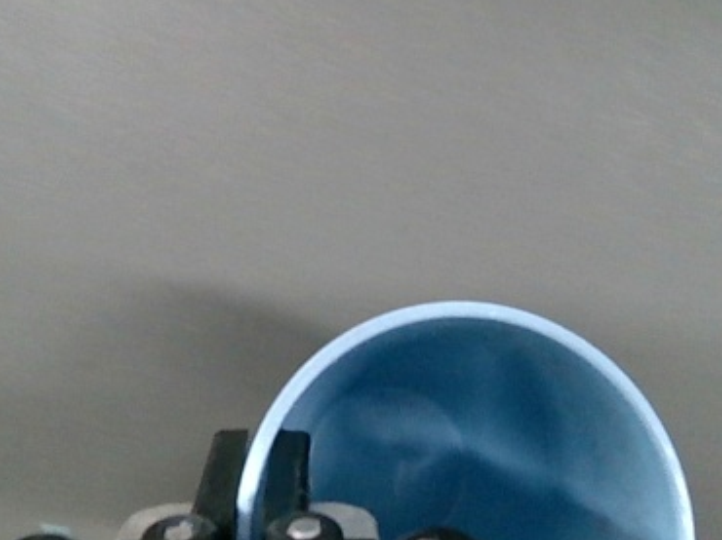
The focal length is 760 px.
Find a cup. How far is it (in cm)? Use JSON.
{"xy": [471, 418], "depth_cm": 19.7}
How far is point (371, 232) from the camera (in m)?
0.23
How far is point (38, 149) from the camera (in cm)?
23.1
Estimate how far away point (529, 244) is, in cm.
23.7
